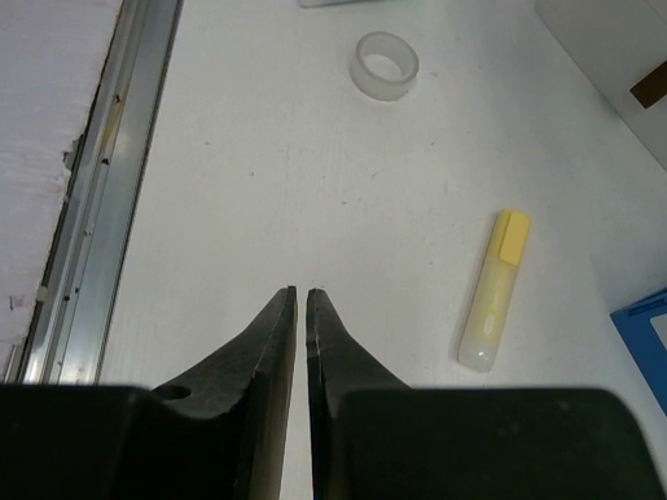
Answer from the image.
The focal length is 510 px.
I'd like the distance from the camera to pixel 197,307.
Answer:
304 mm
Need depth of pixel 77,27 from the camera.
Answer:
357 mm
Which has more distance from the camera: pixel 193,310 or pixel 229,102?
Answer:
Pixel 229,102
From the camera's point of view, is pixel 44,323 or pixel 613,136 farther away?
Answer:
Pixel 613,136
